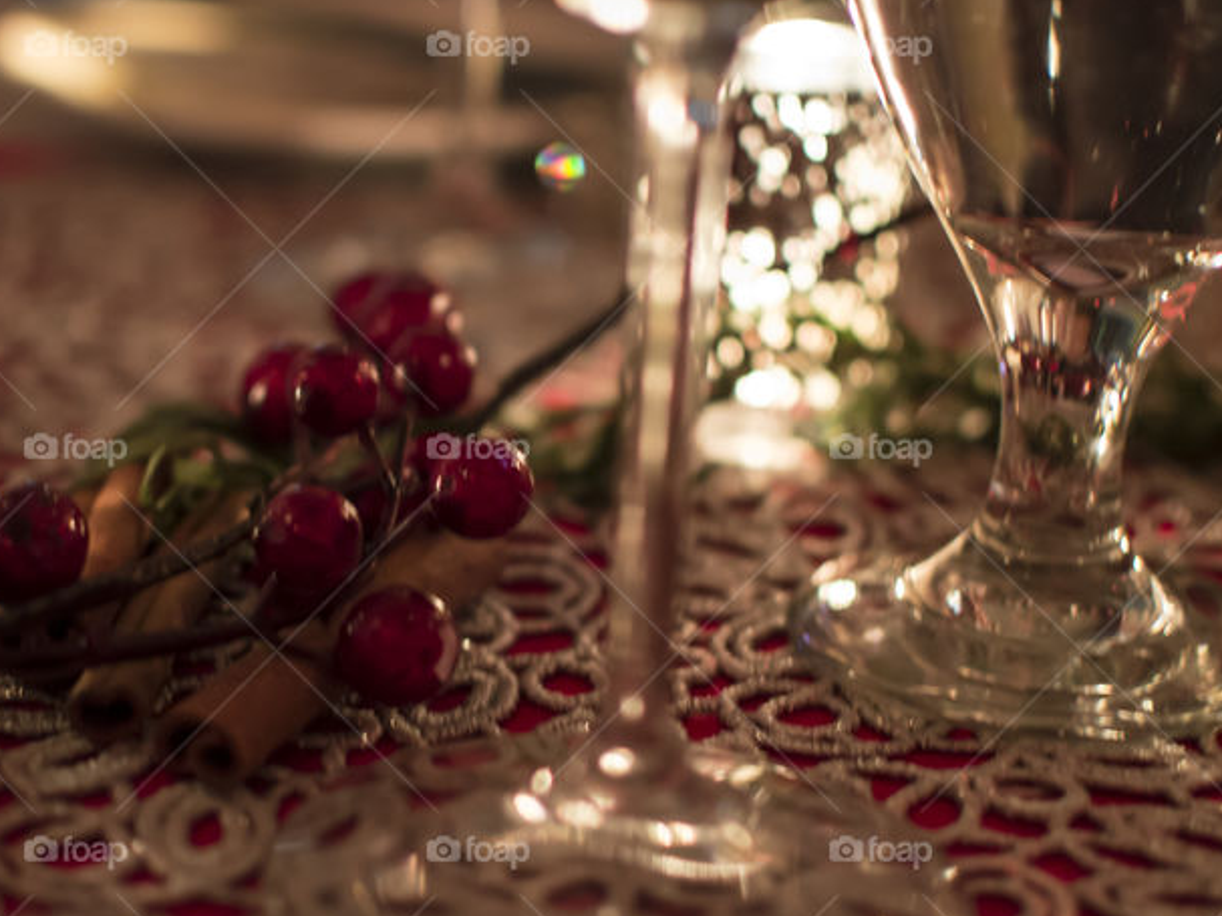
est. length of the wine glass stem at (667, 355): 0.08m.
